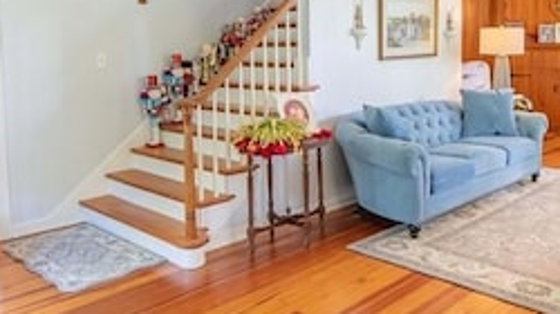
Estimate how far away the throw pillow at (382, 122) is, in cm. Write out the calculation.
Endpoints: (364, 122), (404, 122)
Real size: about 32.4 cm
Size in pixels = 404 - 364 = 40 px
Focal length: about 540 px
Depth = focal length * real size / size in pixels = 540 * 32.4 / 40 = 437.4 cm
